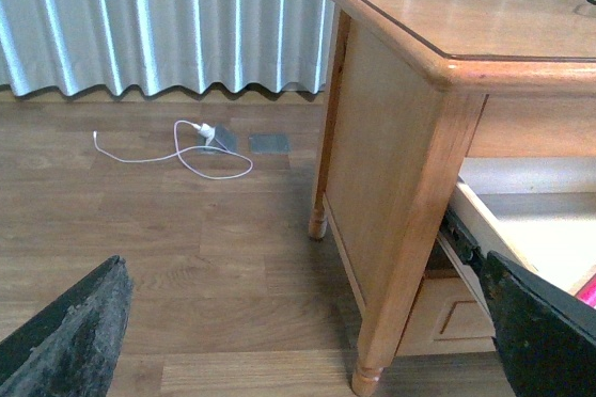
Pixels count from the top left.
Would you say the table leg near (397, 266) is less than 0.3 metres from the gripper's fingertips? No
